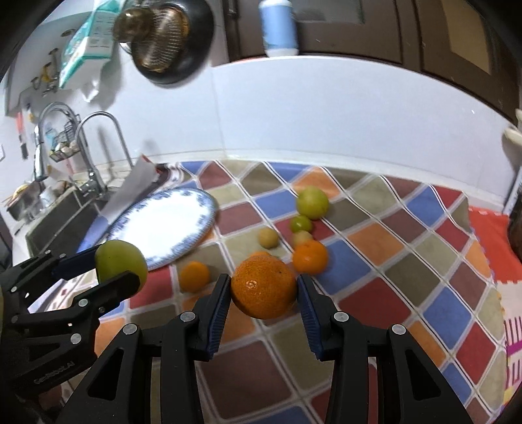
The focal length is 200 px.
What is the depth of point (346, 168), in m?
0.34
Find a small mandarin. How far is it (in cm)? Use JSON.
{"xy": [194, 276], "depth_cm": 20.9}
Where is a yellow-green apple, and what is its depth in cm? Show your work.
Location: (312, 202)
Opposite edges: (313, 186), (313, 220)
Span in the image = 220 - 186 = 34 px
Physical span: about 5.0 cm
Distance from the camera = focal length * physical span / span in the image = 200 * 5.0 / 34 = 29.4 cm
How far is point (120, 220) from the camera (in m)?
0.33
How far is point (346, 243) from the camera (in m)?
0.26
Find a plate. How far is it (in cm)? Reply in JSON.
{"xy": [162, 224], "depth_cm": 32.3}
